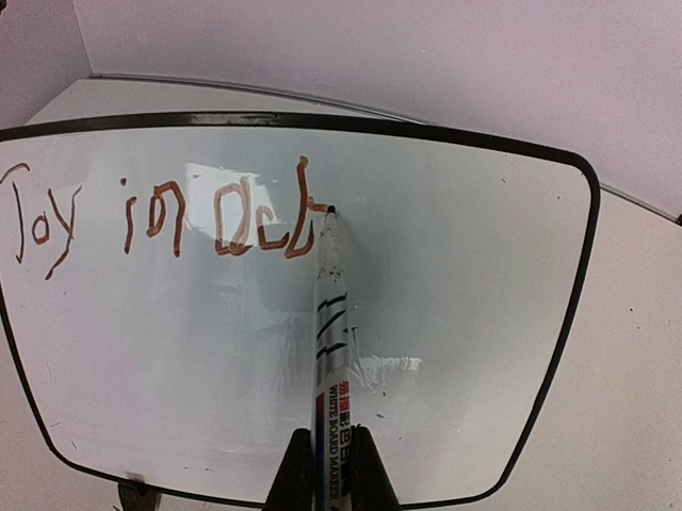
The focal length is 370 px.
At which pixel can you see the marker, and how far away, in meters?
(328, 319), 0.104 meters

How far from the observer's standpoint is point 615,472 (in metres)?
0.209

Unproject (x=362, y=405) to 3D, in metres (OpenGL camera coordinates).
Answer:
(0.014, -0.069, -0.160)

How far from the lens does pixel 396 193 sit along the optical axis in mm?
133

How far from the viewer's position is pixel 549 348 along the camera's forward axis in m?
0.157

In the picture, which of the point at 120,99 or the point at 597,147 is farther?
the point at 120,99

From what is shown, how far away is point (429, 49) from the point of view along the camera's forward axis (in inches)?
15.91

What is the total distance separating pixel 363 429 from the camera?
0.086 meters

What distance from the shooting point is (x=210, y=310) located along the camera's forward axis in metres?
0.145

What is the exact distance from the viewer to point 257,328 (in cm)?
14.7

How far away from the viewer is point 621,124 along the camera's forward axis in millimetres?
377

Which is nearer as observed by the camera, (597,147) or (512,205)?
(512,205)

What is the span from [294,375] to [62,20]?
73.2 cm

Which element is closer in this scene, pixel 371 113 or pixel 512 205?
pixel 512 205

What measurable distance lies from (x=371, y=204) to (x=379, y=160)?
0.66 inches

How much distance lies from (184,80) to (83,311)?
1.692ft

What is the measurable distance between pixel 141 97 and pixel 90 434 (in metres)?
0.485

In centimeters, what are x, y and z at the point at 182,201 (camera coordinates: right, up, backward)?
(-5.7, 2.1, -13.1)
